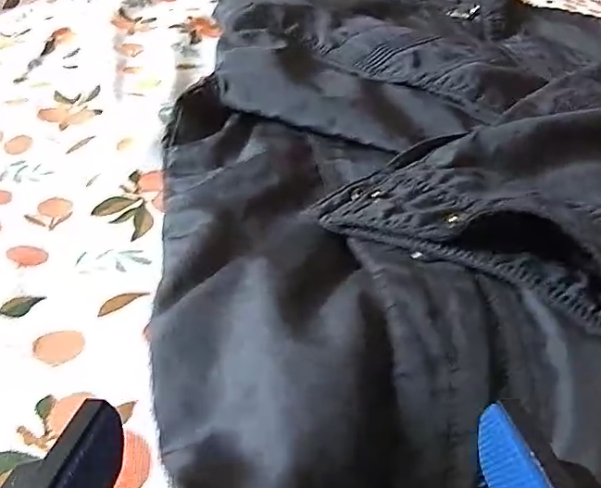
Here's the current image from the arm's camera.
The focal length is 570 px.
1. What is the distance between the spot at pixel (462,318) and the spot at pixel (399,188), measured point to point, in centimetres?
They're about 9.7 cm apart.
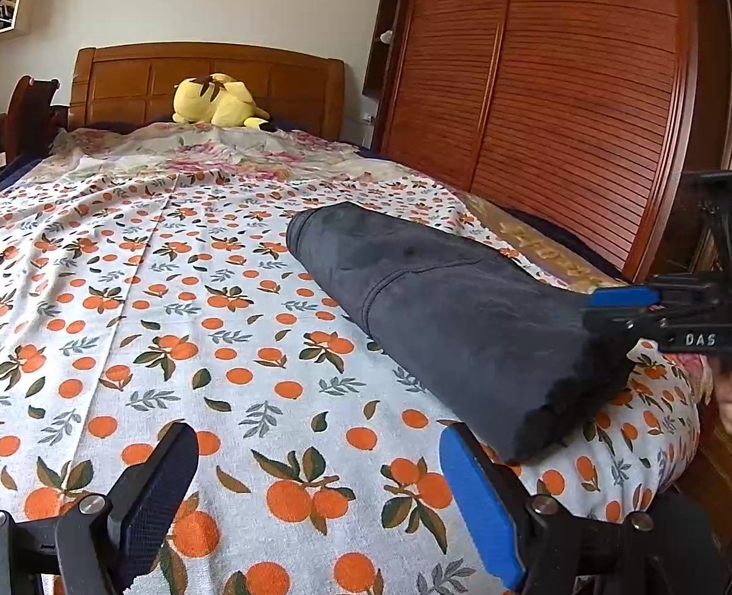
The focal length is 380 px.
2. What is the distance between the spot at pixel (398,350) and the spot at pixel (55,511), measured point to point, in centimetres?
They're about 26.4 cm apart.
